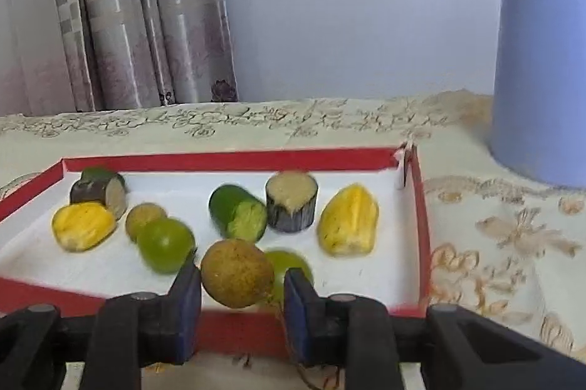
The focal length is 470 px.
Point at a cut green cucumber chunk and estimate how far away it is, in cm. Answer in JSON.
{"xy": [237, 211], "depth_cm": 29.6}
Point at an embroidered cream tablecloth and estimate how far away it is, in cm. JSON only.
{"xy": [568, 266], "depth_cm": 22.5}
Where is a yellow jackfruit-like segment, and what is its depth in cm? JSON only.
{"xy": [349, 228], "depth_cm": 27.1}
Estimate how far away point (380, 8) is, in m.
1.043
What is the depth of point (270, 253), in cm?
23.5
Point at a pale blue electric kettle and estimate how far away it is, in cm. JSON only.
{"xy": [581, 41], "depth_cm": 27.7}
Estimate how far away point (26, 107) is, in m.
0.960
